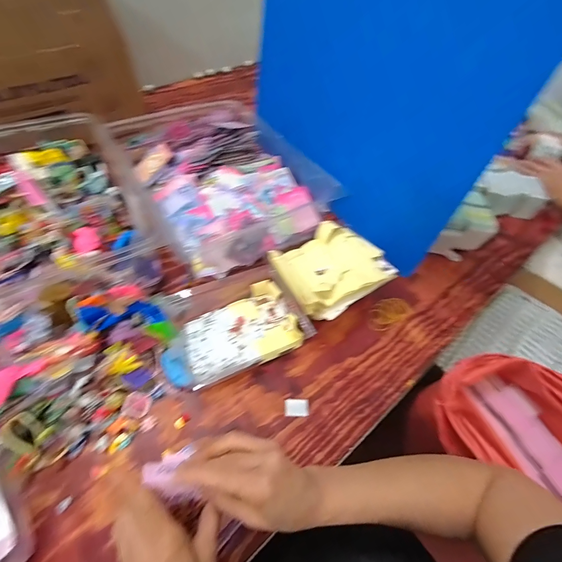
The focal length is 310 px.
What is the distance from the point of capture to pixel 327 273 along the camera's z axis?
545mm

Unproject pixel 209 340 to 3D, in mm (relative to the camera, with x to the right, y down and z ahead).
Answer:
(-122, 100, 524)

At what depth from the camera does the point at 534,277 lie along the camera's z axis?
0.836m

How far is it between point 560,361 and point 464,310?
0.375m

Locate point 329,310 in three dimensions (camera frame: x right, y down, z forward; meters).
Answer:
(0.077, 0.047, 0.495)

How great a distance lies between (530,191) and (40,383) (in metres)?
1.070

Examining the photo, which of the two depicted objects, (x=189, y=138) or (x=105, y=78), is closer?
(x=189, y=138)

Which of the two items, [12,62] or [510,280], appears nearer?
[12,62]

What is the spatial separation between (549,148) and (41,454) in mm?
1232

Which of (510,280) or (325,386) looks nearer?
(325,386)

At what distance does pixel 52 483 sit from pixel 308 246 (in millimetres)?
515

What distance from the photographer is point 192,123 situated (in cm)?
73.5

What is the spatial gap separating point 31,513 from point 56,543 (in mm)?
49

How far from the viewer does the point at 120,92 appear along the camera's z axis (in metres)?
0.833

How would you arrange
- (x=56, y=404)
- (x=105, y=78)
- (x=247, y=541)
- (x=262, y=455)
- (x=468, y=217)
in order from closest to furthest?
1. (x=262, y=455)
2. (x=247, y=541)
3. (x=56, y=404)
4. (x=468, y=217)
5. (x=105, y=78)

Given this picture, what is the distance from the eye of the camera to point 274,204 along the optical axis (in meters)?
0.646

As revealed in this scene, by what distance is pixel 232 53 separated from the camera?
0.997 m

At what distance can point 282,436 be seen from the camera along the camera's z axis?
447 millimetres

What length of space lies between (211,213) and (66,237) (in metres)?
0.259

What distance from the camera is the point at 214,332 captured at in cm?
53.2

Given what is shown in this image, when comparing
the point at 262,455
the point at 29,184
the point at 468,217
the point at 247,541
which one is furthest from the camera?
the point at 468,217

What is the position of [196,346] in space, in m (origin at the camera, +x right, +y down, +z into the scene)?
(-0.140, 0.109, 0.513)

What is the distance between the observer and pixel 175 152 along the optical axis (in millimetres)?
669
